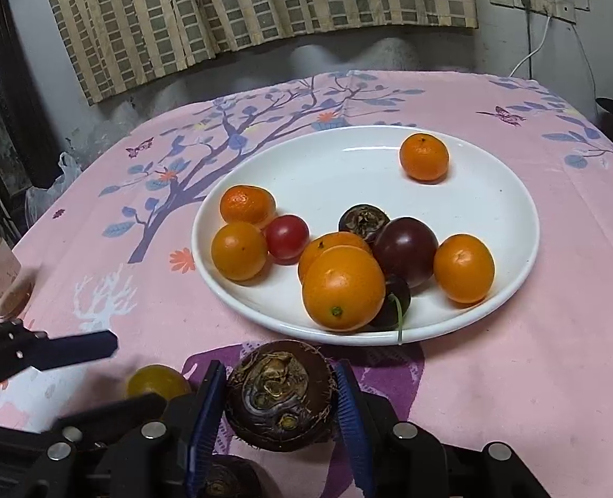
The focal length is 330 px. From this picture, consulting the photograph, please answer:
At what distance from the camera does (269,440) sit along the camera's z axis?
0.099m

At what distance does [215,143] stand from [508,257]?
40.7 cm

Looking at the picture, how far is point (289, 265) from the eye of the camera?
0.737ft

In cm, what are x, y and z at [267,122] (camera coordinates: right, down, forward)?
(-5.5, -19.0, 46.2)

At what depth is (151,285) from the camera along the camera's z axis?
0.245 metres

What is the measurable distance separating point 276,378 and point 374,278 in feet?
0.192

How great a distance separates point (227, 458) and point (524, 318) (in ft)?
0.593

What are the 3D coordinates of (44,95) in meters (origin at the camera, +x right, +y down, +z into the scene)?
(-1.241, -0.811, 1.082)

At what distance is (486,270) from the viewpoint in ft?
0.488

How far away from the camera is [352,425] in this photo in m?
0.085

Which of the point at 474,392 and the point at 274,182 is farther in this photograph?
the point at 274,182

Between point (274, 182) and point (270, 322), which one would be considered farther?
point (274, 182)

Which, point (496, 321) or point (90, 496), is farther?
point (496, 321)

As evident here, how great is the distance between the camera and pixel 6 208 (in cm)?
128.2

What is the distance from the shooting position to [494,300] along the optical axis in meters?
0.139

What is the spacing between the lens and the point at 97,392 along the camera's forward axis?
176 mm

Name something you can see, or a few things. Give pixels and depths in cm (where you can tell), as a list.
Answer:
- pink patterned tablecloth [544,402]: 12.1 cm
- dark brown water chestnut [281,394]
- white plate [481,201]: 24.0 cm

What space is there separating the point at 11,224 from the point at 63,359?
2011 mm
